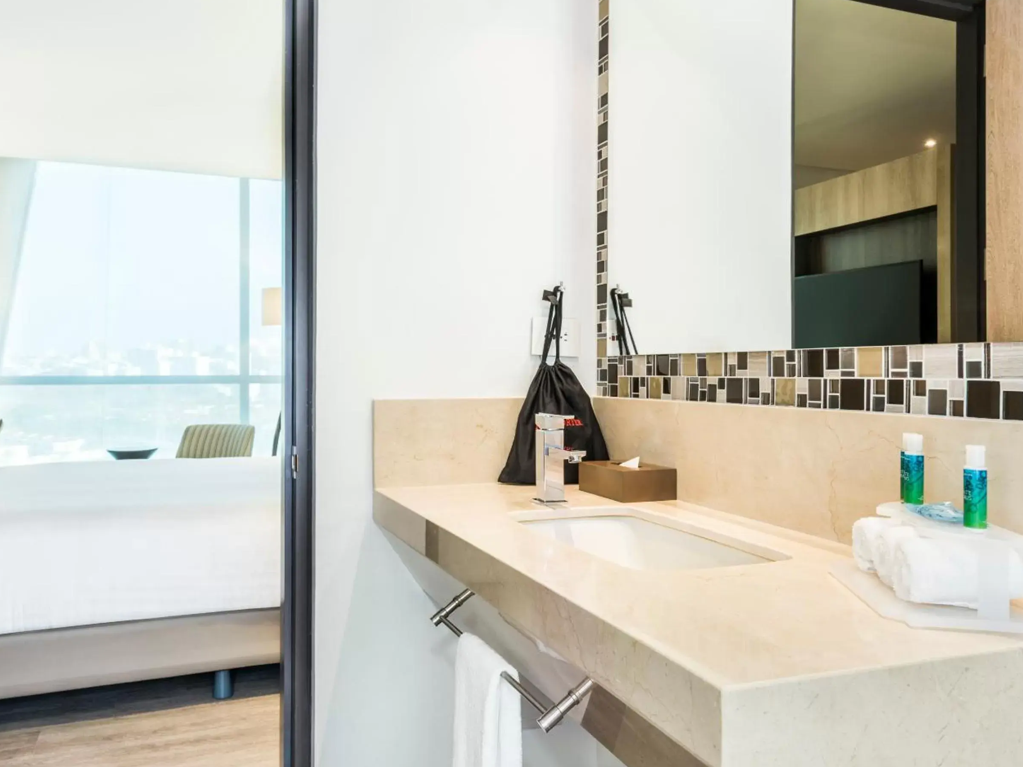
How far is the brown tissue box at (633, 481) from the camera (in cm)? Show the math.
Opposite edges: (579, 481), (676, 484)
Real size ≈ 19.9 cm
Apparent size = √((676 − 579)² + (484 − 481)²) = 97 px
Focal length ≈ 730 px
Depth = focal length × real size / apparent size = 730 × 19.9 / 97 = 149.8 cm
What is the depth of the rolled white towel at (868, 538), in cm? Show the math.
Opposite edges: (874, 516), (874, 571)
Real size ≈ 6.5 cm
Apparent size = 571 − 516 = 55 px
Depth = focal length × real size / apparent size = 730 × 6.5 / 55 = 86.3 cm
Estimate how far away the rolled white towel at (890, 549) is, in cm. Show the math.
Opposite edges: (909, 526), (883, 582)
Real size ≈ 6.9 cm
Apparent size = √((909 − 883)² + (582 − 526)²) = 62 px
Depth = focal length × real size / apparent size = 730 × 6.9 / 62 = 81.2 cm
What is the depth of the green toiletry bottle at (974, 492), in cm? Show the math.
Opposite edges: (976, 444), (975, 529)
Real size ≈ 9.5 cm
Apparent size = √((976 − 975)² + (529 − 444)²) = 85 px
Depth = focal length × real size / apparent size = 730 × 9.5 / 85 = 81.6 cm
